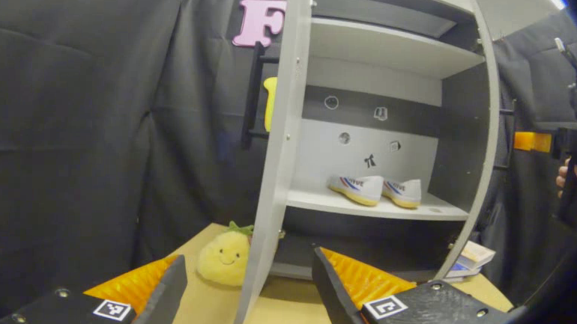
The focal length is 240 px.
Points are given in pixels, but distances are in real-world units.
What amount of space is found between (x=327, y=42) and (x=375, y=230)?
2.516 ft

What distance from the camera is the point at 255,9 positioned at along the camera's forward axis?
3.099ft

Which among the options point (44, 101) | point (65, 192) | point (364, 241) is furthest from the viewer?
point (364, 241)

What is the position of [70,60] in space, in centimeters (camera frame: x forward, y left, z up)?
(45.2, 68.4, 35.1)

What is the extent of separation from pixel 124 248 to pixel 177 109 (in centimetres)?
80.0

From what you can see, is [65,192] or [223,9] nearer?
[65,192]

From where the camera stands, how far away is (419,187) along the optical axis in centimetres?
52.7

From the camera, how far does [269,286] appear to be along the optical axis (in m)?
0.70

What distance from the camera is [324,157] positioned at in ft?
2.64

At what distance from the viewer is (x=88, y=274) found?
2.050 feet

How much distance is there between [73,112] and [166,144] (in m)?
0.49

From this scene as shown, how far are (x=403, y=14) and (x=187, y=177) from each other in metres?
1.13

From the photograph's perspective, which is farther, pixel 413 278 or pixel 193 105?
pixel 193 105

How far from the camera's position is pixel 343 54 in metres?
0.69

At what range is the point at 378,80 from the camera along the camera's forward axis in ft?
2.43

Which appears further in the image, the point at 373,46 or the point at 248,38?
the point at 248,38

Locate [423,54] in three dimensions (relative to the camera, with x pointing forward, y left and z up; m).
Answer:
(0.529, -0.397, 0.319)

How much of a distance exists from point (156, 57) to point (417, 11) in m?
1.10

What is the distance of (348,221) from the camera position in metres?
0.86

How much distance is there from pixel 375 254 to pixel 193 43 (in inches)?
50.14

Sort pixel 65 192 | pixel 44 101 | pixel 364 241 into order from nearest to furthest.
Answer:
pixel 44 101, pixel 65 192, pixel 364 241

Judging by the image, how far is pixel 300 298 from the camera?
0.65 m

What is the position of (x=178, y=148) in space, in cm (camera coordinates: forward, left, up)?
(99.7, 49.3, 6.2)
